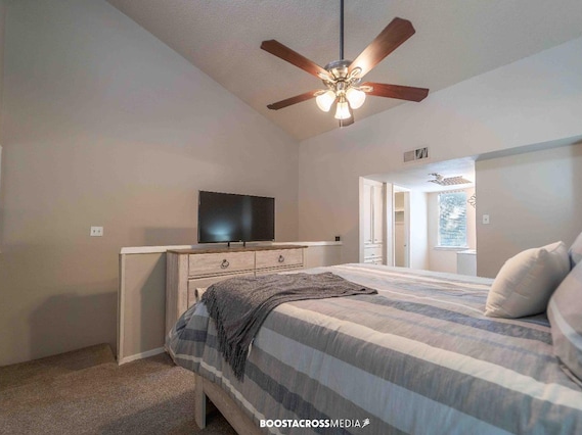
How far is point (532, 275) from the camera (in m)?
0.95
